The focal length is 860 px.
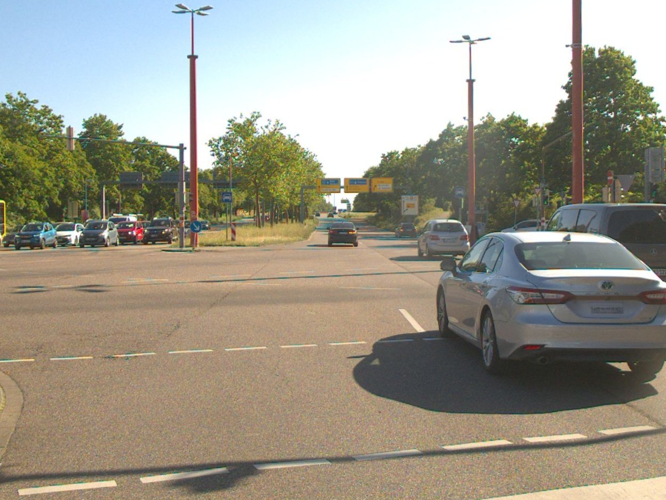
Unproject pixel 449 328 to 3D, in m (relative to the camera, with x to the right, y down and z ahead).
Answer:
(1.57, 1.02, 11.73)

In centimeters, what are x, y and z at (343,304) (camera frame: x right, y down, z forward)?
(20, 96, 1624)

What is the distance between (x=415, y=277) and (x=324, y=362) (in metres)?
14.1

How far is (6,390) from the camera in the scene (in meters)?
8.18

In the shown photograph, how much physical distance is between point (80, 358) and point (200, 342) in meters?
1.76

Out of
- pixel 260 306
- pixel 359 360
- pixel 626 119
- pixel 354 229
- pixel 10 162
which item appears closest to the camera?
pixel 359 360

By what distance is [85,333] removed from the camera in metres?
12.1

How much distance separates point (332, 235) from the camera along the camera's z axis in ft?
168

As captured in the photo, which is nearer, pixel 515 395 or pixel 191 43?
pixel 515 395

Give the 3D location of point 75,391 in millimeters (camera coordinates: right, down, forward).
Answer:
(-2414, 1260, 8109)

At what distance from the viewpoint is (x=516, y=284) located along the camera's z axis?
8625mm

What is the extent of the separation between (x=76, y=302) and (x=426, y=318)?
6.77 meters

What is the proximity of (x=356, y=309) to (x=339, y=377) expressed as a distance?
21.8 feet

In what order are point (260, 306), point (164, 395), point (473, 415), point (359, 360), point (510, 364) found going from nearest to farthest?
point (473, 415)
point (164, 395)
point (510, 364)
point (359, 360)
point (260, 306)

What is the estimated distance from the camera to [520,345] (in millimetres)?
8185

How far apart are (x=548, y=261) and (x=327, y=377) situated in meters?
2.47

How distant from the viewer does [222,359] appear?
997 cm

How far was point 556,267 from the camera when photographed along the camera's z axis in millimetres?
8244

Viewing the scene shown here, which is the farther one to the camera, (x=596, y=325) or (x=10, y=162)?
(x=10, y=162)

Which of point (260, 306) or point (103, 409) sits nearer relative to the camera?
point (103, 409)

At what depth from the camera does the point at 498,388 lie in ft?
27.0

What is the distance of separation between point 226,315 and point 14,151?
221 feet

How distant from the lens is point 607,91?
65.0m
